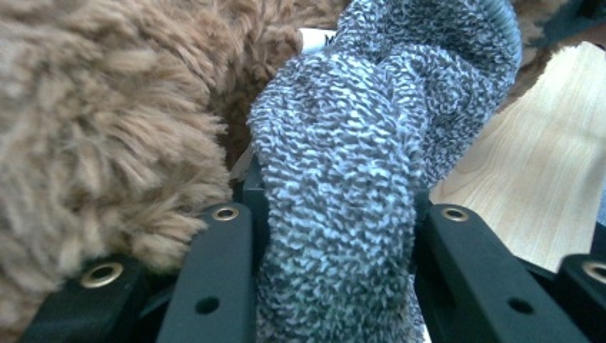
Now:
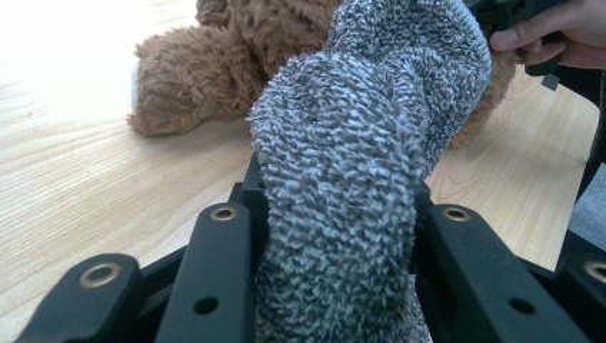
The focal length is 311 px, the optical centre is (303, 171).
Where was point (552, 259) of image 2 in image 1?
hidden
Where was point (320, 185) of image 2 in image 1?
moved
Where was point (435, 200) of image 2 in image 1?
[434, 200]
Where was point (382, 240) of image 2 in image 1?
moved
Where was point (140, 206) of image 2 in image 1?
hidden
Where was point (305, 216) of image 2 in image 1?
moved
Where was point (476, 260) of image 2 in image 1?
on the gripper
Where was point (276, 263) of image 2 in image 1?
moved
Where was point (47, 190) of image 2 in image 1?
out of view
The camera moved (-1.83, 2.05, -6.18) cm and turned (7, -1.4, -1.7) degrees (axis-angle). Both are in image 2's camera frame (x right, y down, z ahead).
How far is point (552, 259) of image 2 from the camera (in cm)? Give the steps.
Same point in image 1: hidden, so can't triangulate
Depth ≈ 24.9 cm
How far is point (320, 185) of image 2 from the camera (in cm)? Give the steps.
Same point in image 1: it moved, so can't triangulate
Depth ≈ 7.5 cm
